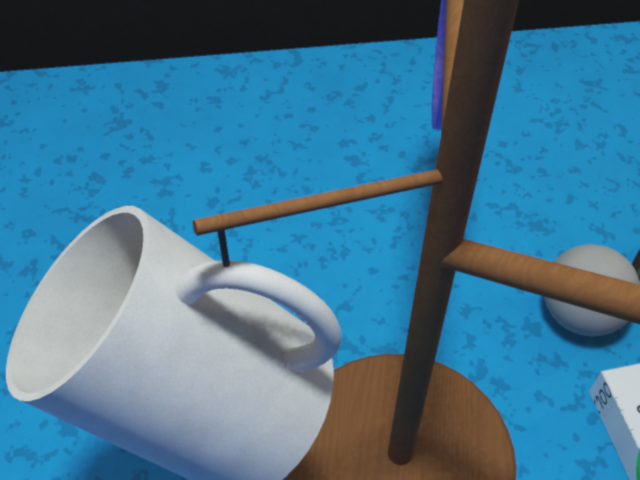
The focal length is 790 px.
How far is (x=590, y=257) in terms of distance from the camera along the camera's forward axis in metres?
0.516

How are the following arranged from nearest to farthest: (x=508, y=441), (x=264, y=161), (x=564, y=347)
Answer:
(x=508, y=441), (x=564, y=347), (x=264, y=161)

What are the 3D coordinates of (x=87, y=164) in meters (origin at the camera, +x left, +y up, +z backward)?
(0.192, 0.062, -0.650)

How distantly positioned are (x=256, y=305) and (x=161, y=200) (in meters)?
0.334

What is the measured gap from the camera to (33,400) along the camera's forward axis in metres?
0.273

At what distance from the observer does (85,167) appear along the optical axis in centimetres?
64.8

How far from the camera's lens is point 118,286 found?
0.342 meters

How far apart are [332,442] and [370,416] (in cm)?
3.0

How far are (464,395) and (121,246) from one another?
10.54 inches

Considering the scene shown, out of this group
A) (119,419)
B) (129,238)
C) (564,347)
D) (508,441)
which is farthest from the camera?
(564,347)

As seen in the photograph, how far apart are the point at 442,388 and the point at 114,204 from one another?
0.295 m

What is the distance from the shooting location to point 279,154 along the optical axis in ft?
2.157

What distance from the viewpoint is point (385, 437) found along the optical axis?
1.605ft

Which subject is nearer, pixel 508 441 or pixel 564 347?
pixel 508 441

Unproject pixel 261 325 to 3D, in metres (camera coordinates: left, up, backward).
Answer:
(0.023, -0.033, -0.308)

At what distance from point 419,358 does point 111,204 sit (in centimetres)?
33.8

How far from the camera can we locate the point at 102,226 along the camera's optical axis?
0.321 m

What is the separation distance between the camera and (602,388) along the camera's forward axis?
1.648 ft

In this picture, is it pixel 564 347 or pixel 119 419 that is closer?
pixel 119 419

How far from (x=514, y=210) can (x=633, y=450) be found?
0.212 metres

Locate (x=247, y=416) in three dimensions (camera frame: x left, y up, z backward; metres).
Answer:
(0.027, -0.067, -0.298)

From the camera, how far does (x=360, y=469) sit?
0.477m

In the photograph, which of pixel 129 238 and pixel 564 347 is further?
pixel 564 347
